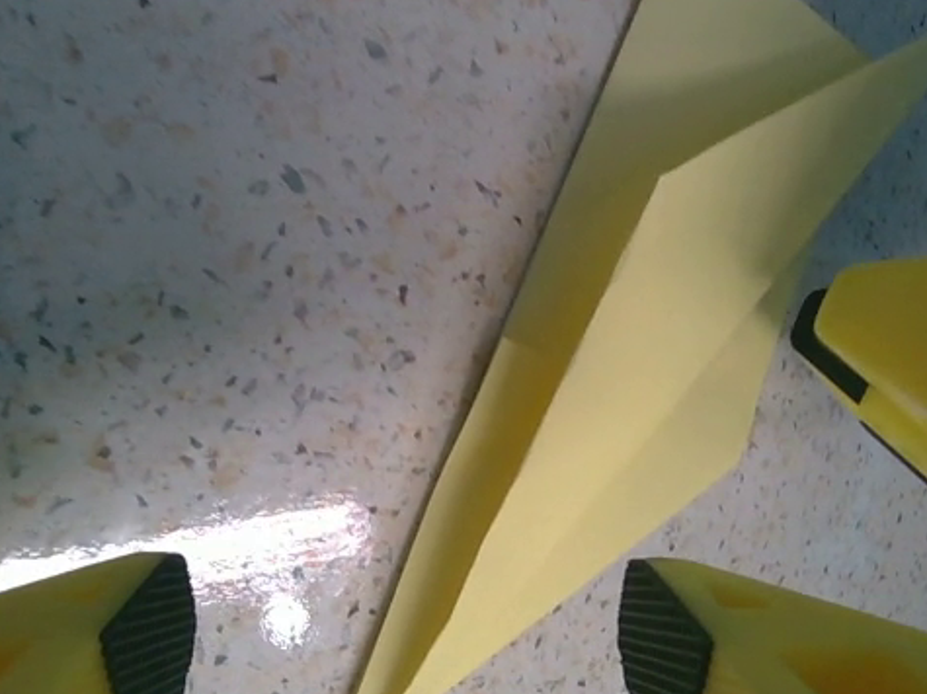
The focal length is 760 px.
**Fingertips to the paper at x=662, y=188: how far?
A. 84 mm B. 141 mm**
A

